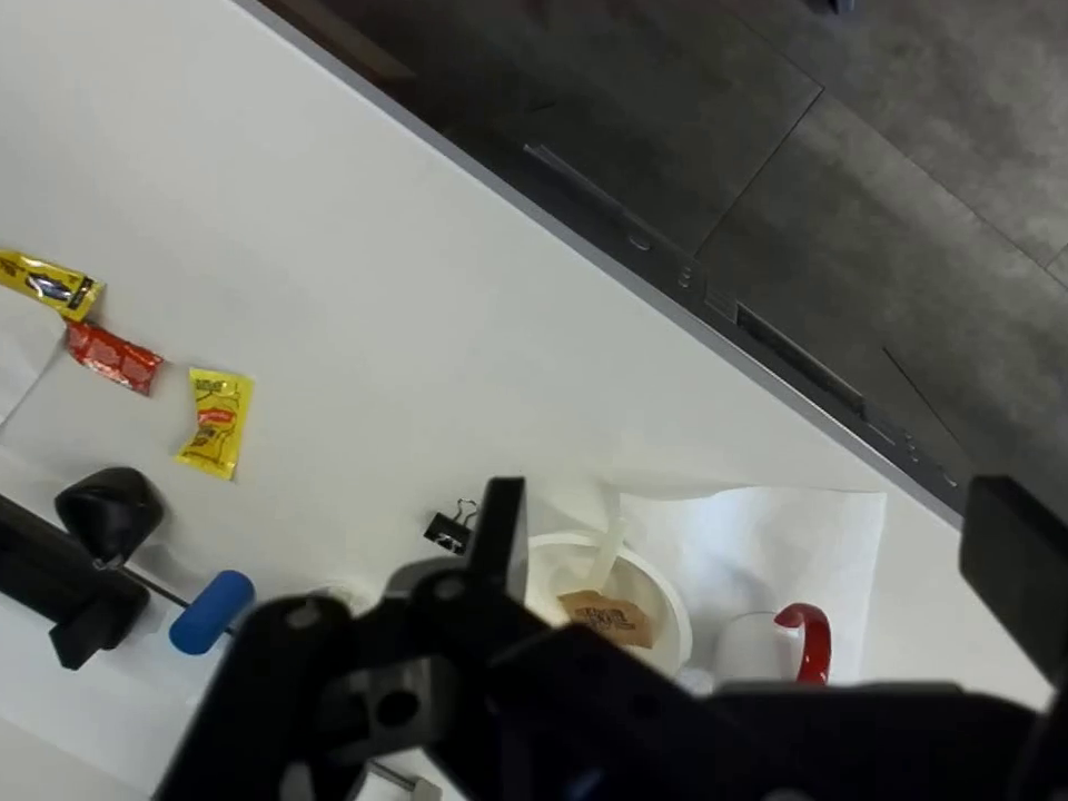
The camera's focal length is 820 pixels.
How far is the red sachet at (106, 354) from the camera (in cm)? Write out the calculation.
Real span ~ 6.2 cm
Edge pixels: (66, 335), (155, 377)
Span in pixels = sqrt((155 - 66)**2 + (377 - 335)**2) = 98 px
Depth = focal length * real span / span in pixels = 820 * 6.2 / 98 = 51.9 cm
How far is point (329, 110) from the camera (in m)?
0.47
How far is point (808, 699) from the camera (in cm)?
9.7
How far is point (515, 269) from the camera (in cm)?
49.4
